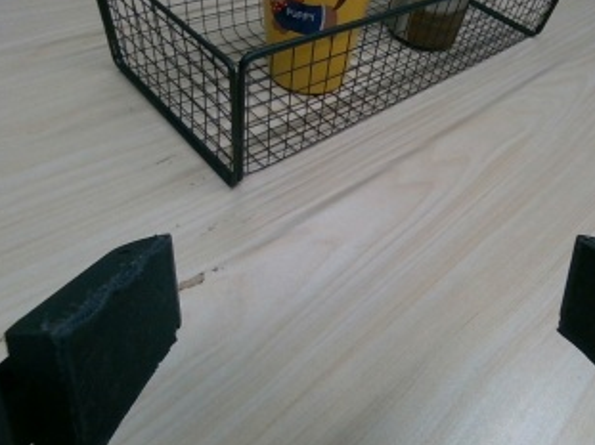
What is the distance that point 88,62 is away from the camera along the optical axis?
30.8 centimetres

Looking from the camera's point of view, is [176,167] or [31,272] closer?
[31,272]

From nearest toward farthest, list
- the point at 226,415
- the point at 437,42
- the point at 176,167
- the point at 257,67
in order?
1. the point at 226,415
2. the point at 176,167
3. the point at 257,67
4. the point at 437,42

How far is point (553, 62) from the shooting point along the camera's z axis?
0.38 meters

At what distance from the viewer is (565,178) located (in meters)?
0.27

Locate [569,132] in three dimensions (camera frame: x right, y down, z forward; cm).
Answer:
(21.4, -7.1, 30.9)

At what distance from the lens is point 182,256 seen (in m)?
0.21

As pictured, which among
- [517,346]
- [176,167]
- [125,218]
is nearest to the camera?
[517,346]

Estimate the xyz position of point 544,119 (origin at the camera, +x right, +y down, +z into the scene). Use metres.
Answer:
(0.198, -0.083, 0.317)

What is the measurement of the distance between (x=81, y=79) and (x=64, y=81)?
0.01 m

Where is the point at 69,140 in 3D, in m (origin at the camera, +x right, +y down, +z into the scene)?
(-0.134, -0.049, 0.257)

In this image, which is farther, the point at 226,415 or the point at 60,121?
the point at 60,121

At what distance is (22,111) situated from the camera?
0.883 ft

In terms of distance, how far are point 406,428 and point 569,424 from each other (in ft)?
0.24

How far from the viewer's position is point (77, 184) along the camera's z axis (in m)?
0.24

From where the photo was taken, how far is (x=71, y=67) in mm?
302

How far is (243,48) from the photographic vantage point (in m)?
0.34

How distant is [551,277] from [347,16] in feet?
0.65

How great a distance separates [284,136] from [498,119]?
0.559ft

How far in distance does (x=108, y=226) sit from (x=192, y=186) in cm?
4.8

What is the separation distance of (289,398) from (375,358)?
1.67 inches

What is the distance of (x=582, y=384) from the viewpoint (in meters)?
0.18

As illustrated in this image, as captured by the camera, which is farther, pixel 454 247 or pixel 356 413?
pixel 454 247
